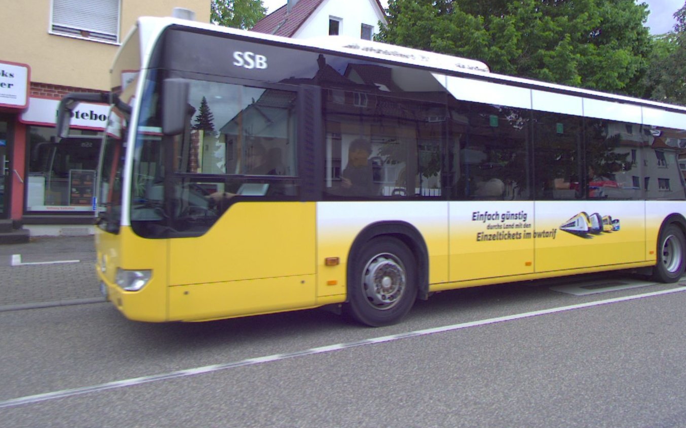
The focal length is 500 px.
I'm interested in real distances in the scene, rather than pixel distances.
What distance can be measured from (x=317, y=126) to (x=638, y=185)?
571 cm

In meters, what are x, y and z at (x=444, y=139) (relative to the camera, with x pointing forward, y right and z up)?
(8.99, 1.80, 1.29)

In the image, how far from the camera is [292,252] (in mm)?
4799

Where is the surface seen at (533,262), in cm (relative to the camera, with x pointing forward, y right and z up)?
(670, 248, -60)

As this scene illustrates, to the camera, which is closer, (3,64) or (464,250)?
(464,250)

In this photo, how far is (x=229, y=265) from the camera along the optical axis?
4.45 meters

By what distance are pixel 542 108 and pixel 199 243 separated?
4.84 metres

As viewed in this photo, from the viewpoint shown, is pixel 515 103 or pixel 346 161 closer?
pixel 346 161

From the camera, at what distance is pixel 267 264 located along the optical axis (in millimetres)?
4651

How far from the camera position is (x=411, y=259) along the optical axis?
18.4ft

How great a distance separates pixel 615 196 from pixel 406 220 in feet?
16.3

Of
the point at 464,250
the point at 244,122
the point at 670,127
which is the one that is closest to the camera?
the point at 244,122

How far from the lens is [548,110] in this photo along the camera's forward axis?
6835mm

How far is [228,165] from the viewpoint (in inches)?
177

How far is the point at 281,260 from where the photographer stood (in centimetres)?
472

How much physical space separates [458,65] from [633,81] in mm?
14783

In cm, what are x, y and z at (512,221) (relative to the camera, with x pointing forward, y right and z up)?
(645, 214, -8)

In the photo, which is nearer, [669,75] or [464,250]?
[464,250]

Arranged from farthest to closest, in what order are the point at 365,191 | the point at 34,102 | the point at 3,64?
the point at 34,102 → the point at 3,64 → the point at 365,191

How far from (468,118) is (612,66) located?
7.18m

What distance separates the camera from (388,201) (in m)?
5.30

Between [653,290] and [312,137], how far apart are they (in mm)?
5880

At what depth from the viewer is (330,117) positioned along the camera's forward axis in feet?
16.8
